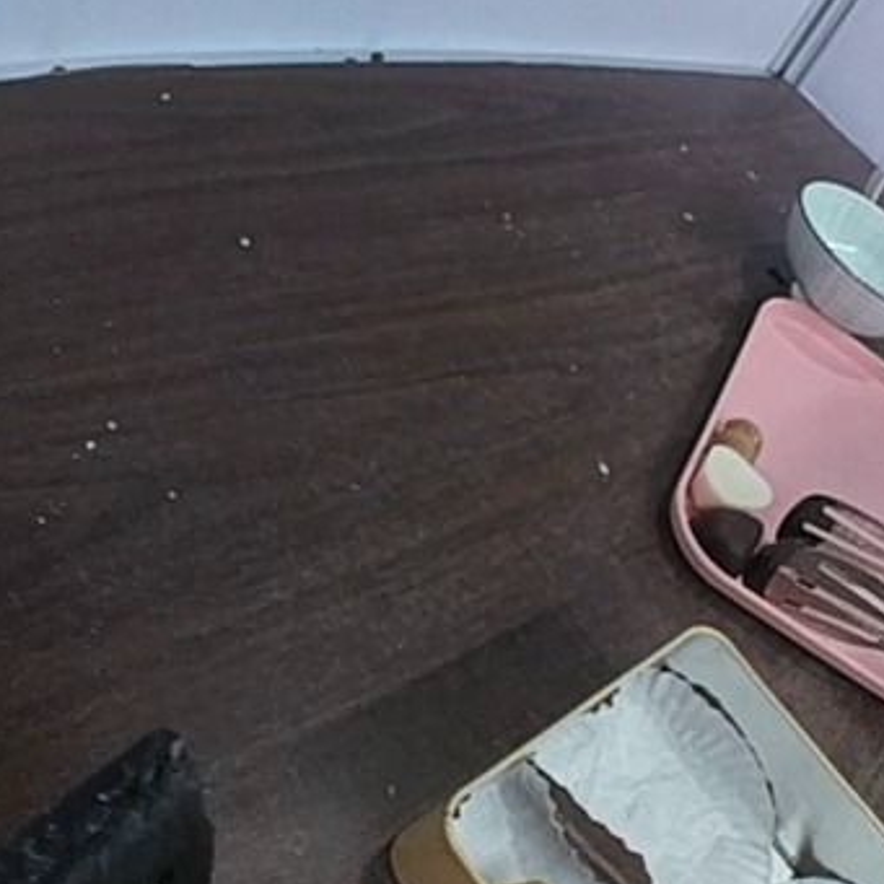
The tin at 683,784: still ahead of the fingertips after they advance 19 centimetres in the direction they face? Return a boolean. Answer: False
Which way must you shift to be aligned with the tin at 683,784: left or right? Answer: Right
